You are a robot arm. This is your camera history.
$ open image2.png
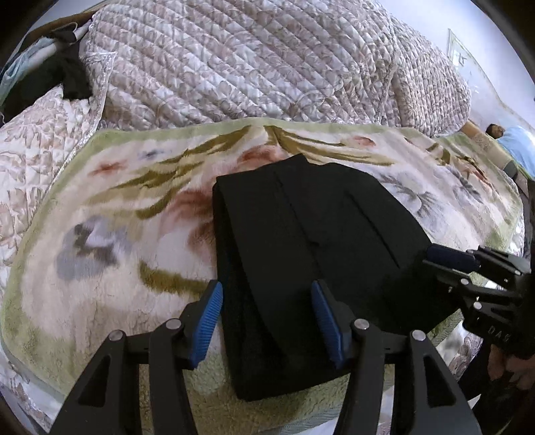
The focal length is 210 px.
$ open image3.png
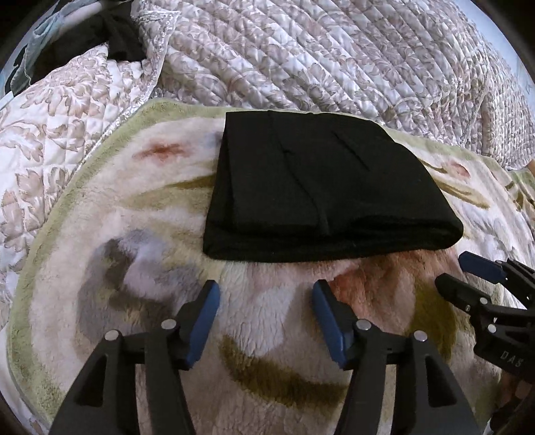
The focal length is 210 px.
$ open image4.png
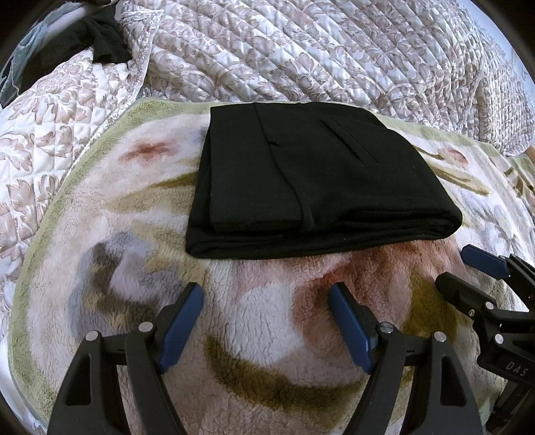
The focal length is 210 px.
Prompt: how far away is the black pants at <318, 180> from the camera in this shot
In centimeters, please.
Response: 12.9

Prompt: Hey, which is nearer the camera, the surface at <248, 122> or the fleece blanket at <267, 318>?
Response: fleece blanket at <267, 318>

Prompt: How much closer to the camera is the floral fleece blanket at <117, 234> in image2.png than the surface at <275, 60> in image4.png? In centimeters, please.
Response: 10.3

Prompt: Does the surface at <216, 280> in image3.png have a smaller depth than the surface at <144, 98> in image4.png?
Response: Yes

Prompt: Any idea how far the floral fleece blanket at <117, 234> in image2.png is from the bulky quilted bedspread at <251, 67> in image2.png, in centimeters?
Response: 44.8

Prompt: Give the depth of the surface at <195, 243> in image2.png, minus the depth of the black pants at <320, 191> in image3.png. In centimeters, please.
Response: 4.1

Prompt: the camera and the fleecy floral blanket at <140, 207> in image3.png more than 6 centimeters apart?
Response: Yes

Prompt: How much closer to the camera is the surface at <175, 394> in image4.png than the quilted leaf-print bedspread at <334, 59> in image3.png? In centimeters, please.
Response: 20.1

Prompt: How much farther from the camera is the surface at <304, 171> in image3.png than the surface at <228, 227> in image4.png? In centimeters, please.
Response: 3.9

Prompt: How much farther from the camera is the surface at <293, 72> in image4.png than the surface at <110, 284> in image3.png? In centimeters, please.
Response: 18.3

